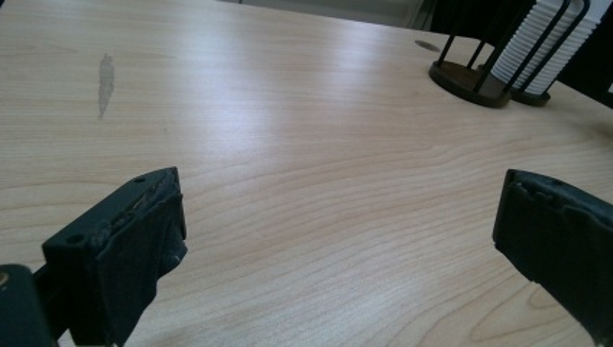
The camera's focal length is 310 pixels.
Query: need distance the surface at (168, 80) to the surface at (275, 139)
(a) 0.049 m
(b) 0.101 m
(c) 0.210 m
(d) 0.024 m
Result: (b) 0.101 m
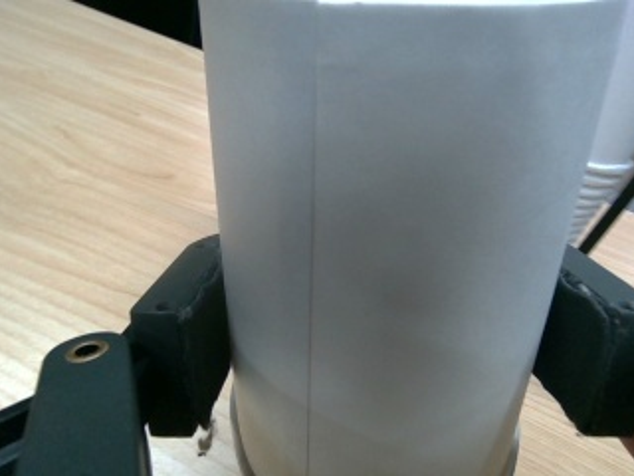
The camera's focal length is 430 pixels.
Query: need distance the surface at (78, 389) to the cup near (387, 217)
(a) 0.047 m
(b) 0.025 m
Result: (a) 0.047 m
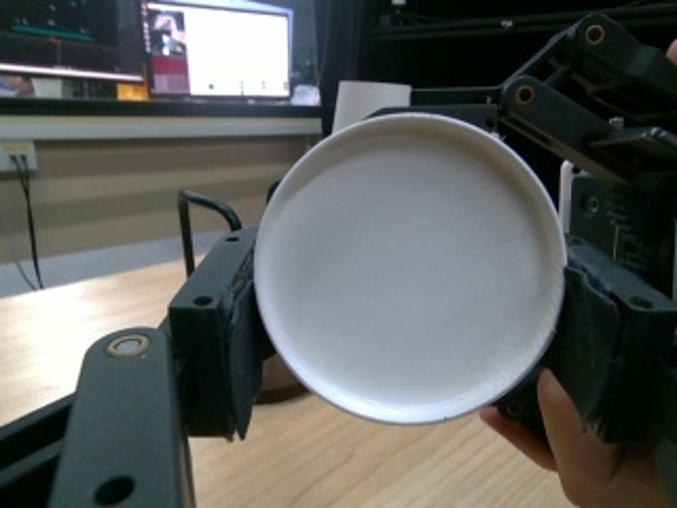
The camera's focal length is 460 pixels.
Query: need distance the wooden table near (30, 339) to the white paper cup near (411, 269)
(a) 0.735 m
(b) 0.370 m
(c) 0.186 m
Result: (b) 0.370 m
